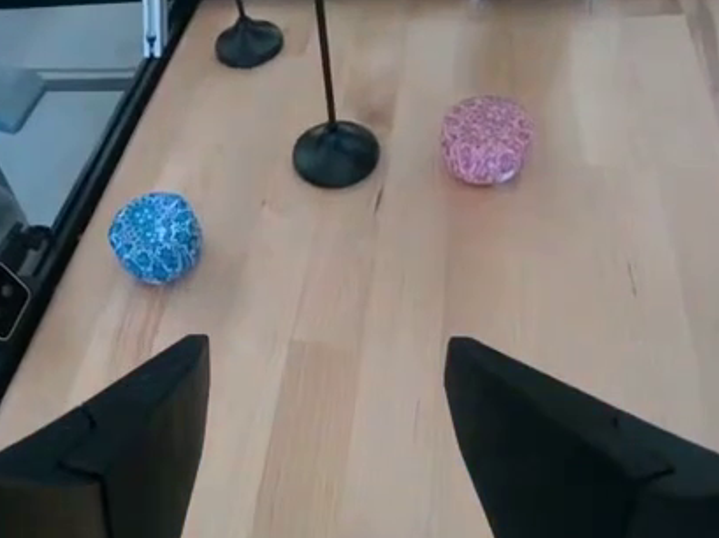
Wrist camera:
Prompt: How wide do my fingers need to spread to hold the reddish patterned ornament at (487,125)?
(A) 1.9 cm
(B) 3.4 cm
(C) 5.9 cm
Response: C

